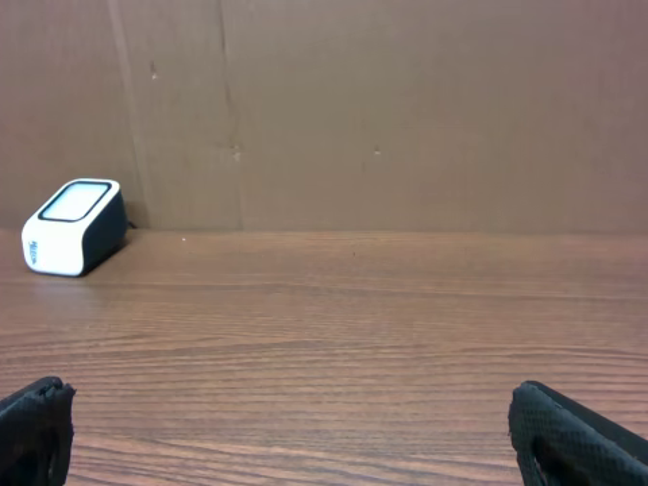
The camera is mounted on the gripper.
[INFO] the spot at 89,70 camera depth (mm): 567
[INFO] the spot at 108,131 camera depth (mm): 602
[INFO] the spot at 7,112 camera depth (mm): 603
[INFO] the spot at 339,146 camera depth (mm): 592
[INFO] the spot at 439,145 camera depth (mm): 584
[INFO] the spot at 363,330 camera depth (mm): 425
